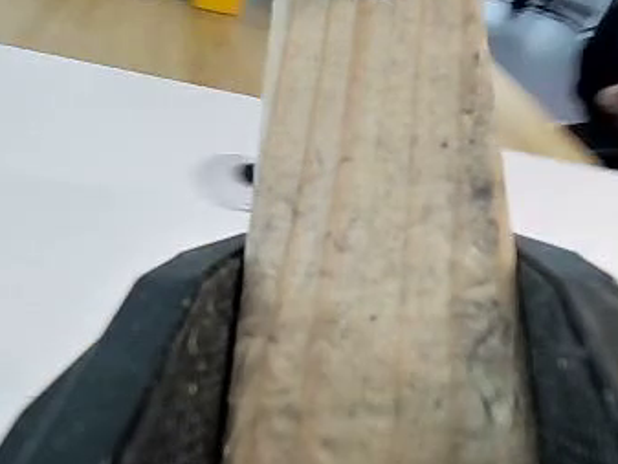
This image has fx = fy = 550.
The real-world distance between the wooden leg near x=376, y=265 and the spot at pixel x=578, y=261 is approximately 3 cm.
The spot at pixel x=156, y=320 lies at a distance from the spot at pixel x=378, y=120 of about 5 cm.
The actual distance between the spot at pixel x=426, y=43 and the spot at pixel x=501, y=198 is close to 3 cm.
From the viewpoint of this photo, the wooden leg near x=376, y=265 is 8 cm away.
Seen from the camera, the spot at pixel x=261, y=349 lies at a depth of 8 cm.
